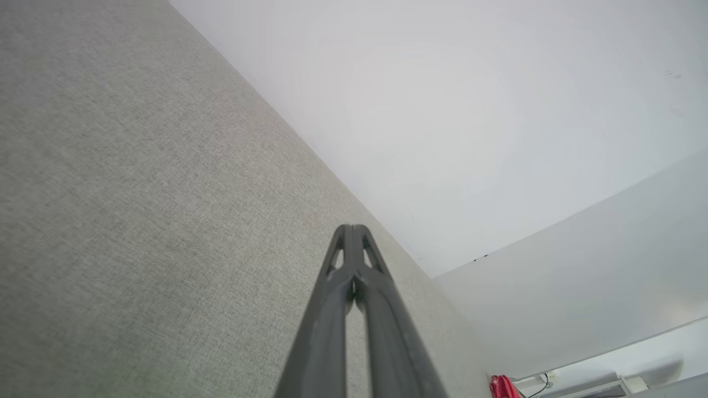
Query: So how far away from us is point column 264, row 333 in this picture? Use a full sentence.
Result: Point column 264, row 333 appears at a camera distance of 20.3 cm.
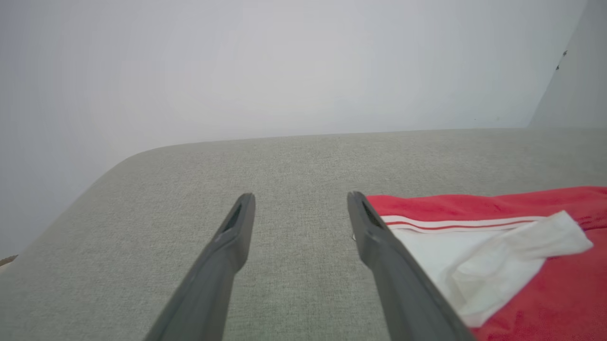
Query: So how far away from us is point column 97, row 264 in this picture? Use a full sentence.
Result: Point column 97, row 264 appears at a camera distance of 23.1 cm.
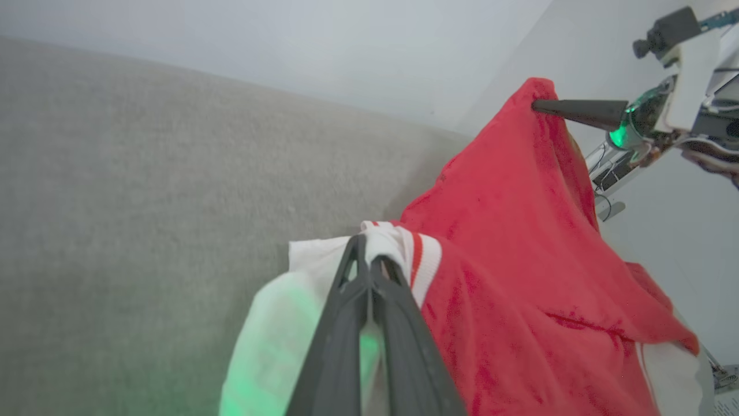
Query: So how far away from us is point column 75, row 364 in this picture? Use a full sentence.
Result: Point column 75, row 364 appears at a camera distance of 10.8 cm.
